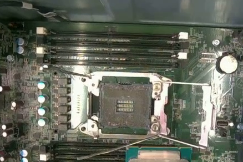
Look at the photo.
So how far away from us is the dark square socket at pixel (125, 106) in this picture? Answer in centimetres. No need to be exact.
25
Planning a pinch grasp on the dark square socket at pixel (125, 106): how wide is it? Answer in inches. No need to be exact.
2
